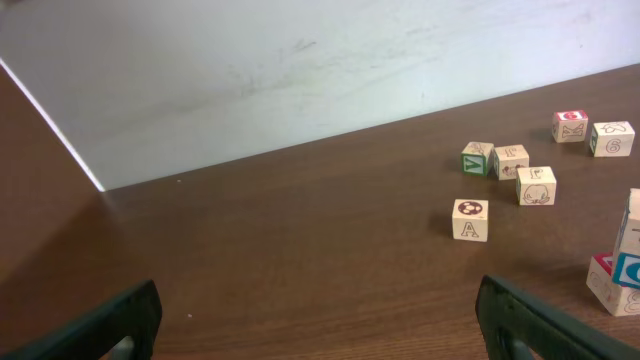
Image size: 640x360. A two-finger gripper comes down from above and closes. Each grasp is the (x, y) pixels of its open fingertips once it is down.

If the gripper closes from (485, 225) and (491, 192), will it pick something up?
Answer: No

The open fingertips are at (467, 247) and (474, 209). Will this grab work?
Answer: Yes

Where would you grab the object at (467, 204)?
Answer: [[444, 225], [500, 229]]

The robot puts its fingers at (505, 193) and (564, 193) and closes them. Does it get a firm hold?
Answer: Yes

